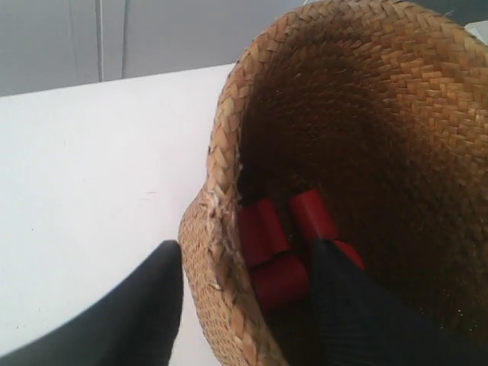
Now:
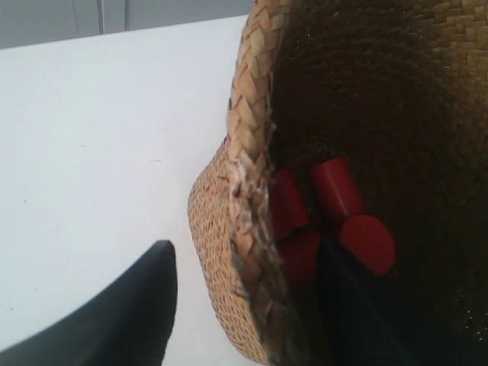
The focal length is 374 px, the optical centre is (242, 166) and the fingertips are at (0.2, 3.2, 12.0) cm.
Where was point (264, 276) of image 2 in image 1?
[231, 274]
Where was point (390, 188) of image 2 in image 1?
[360, 216]
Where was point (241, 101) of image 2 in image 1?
[216, 149]
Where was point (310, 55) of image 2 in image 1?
[281, 105]
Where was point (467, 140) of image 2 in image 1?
[420, 174]
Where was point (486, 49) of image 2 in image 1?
[425, 100]
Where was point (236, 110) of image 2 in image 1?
[213, 156]
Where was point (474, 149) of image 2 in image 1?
[426, 182]
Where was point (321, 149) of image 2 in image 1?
[299, 182]
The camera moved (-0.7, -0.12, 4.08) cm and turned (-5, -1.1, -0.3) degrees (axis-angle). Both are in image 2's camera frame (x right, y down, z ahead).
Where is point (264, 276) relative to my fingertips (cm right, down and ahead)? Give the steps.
In image 1: (231, 274)
Lens distortion: small
Without the rotation = (231, 274) rotated by (5, 1.1, 0.3) degrees = (238, 239)
Parallax in y = 239 - 276 = -37 px
Pixels from centre = 239 - 166 = 73 px
Depth = (focal length × move down - pixels from centre × move ahead) / parallax = (374 × (-0.12) - 73 × 4.08) / (-37) = (-44.88 - 297.84) / (-37) = -342.72 / (-37) = 9.3 cm
Right of the camera = (x - centre x) × depth / focal length = (264 - 242) × 9.3 / 374 = 0.5 cm
Down from the camera = (y - centre y) × depth / focal length = (276 - 166) × 9.3 / 374 = 2.7 cm
Offset = (right, down, depth) - fingertips = (0.5, 2.7, 9.3) - (0.2, 3.2, 12.0) = (0.3, -0.5, -2.7) cm
Would closing now pinch that exact spot? maybe
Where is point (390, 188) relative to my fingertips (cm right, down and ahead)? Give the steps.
In image 1: (360, 216)
Lens distortion: small
Without the rotation = (360, 216) rotated by (5, 1.1, 0.3) degrees = (367, 184)
Parallax in x = 367 - 390 = -23 px
Pixels from centre = 367 - 242 = 125 px
Depth = (focal length × move right - pixels from centre × move ahead) / parallax = (374 × (-0.7) - 125 × 4.08) / (-23) = (-261.8 - 510) / (-23) = -771.8 / (-23) = 33.6 cm
Right of the camera = (x - centre x) × depth / focal length = (390 - 242) × 33.6 / 374 = 13.3 cm
Down from the camera = (y - centre y) × depth / focal length = (188 - 166) × 33.6 / 374 = 2.0 cm
Offset = (right, down, depth) - fingertips = (13.3, 2.0, 33.6) - (0.2, 3.2, 12.0) = (13.1, -1.2, 21.6) cm
Would closing now pinch that exact spot? no
